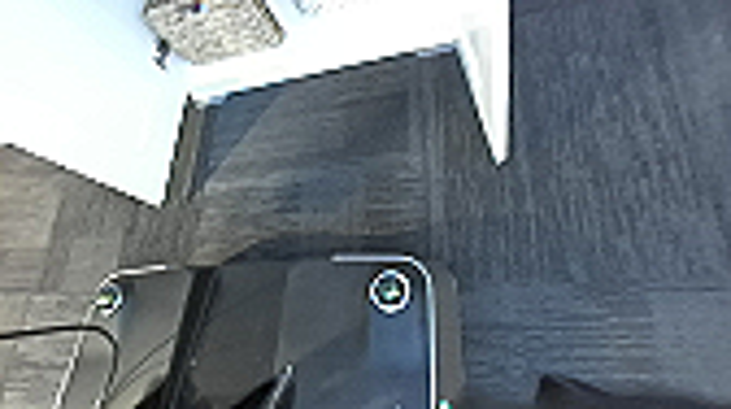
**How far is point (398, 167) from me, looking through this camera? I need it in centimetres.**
92.6

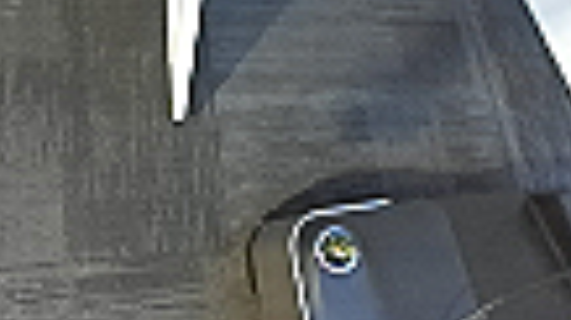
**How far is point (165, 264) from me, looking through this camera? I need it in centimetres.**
77.7

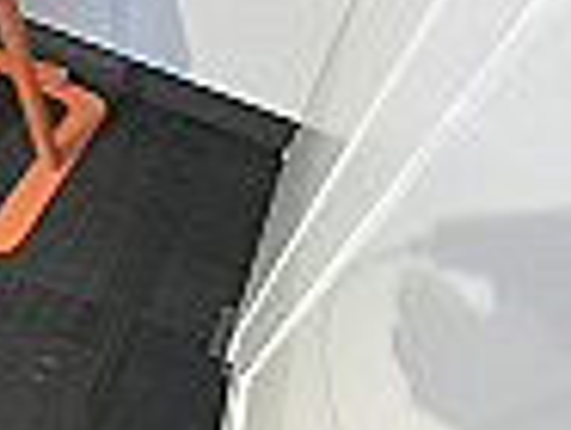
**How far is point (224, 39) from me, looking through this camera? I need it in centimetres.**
115.3

